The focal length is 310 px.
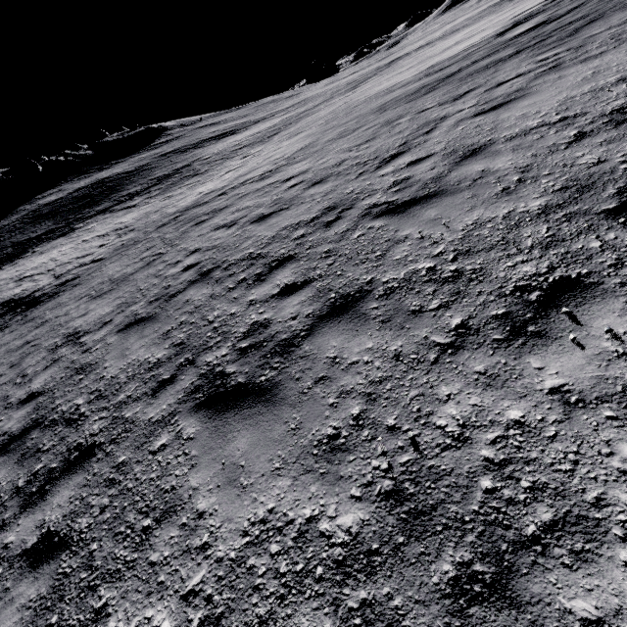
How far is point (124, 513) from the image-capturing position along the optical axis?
3.15 meters

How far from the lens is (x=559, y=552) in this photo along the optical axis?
1.68 m

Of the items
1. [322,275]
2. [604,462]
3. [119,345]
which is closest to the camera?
[604,462]

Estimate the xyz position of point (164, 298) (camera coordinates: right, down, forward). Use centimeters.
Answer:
(-335, -34, 702)

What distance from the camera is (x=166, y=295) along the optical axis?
7102 millimetres

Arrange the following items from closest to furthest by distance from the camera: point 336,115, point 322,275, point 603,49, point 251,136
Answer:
point 322,275
point 603,49
point 336,115
point 251,136

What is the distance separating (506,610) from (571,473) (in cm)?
84

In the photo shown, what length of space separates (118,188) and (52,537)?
132 feet

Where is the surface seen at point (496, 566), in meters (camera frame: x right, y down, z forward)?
(1.02, 1.41, 1.74)

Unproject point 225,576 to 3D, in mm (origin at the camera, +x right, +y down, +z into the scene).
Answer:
(-648, 1945, 2318)

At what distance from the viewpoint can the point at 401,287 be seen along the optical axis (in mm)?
3811

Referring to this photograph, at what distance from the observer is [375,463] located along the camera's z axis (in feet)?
8.00

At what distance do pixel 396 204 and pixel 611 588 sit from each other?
203 inches

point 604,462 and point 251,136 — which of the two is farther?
point 251,136

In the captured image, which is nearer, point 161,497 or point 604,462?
point 604,462

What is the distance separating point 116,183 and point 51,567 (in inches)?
1706

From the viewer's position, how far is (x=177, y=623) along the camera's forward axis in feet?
7.36

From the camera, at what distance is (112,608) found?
2.53m

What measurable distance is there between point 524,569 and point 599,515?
1.65ft

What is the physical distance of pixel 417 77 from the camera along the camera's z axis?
15438mm

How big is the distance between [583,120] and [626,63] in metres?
2.39

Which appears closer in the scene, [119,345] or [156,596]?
[156,596]

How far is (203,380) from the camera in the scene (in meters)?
4.16
